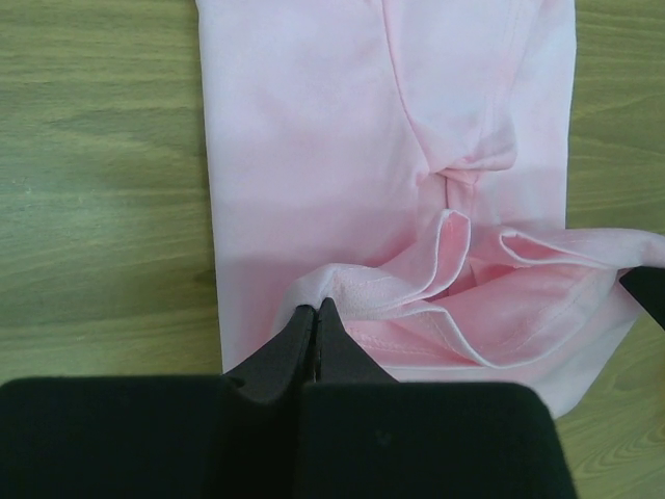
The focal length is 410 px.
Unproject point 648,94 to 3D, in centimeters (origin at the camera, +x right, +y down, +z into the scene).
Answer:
(24.0, -12.3, 30.8)

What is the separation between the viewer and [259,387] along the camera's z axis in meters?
0.07

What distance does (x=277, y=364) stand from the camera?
0.279 ft

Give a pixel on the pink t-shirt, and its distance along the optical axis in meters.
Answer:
(343, 157), 0.209 meters

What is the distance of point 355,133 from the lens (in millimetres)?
209

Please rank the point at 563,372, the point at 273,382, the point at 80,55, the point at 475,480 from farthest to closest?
the point at 563,372, the point at 80,55, the point at 273,382, the point at 475,480

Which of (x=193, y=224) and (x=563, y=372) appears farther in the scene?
(x=563, y=372)

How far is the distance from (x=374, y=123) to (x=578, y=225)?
0.610 ft

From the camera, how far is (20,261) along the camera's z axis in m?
0.17

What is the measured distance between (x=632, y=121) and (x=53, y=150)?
1.224 feet

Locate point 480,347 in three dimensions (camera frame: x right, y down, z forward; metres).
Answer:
(0.070, 0.045, 0.194)

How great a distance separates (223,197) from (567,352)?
19.2 centimetres

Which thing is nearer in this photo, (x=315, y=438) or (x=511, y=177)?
(x=315, y=438)

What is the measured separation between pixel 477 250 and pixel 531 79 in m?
0.12

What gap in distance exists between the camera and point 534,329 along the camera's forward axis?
0.20m

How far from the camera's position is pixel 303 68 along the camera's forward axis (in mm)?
194

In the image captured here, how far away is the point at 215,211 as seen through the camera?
19.0cm

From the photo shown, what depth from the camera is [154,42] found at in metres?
0.17
